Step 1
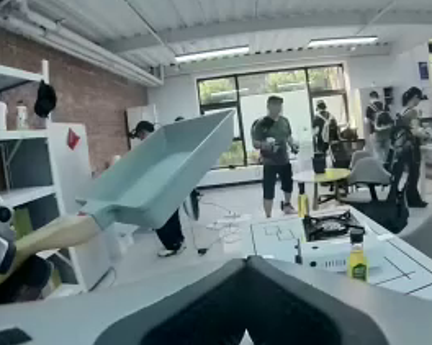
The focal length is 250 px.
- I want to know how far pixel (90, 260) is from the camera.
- Its depth is about 2.22 meters.
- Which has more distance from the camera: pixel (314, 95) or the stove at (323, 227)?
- Pixel (314, 95), I'd say.
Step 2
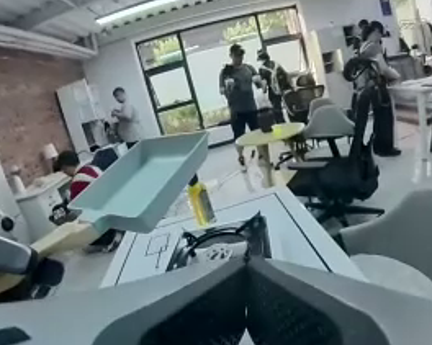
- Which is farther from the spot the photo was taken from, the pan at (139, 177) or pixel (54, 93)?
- Pixel (54, 93).
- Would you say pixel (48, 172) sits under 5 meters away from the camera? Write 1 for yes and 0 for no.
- 1
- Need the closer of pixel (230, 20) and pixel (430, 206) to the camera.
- Pixel (430, 206) is nearer.
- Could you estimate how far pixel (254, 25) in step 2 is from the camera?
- It's roughly 4.05 meters from the lens.
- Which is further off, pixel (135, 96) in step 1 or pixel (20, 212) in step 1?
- Looks like pixel (135, 96) in step 1.
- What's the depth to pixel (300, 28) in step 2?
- Depth: 3.99 meters.
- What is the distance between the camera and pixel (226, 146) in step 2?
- Roughly 4.84 meters.
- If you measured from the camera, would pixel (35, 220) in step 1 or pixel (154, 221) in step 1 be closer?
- That would be pixel (154, 221) in step 1.
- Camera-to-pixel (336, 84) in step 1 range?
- I'd estimate 4.21 meters.
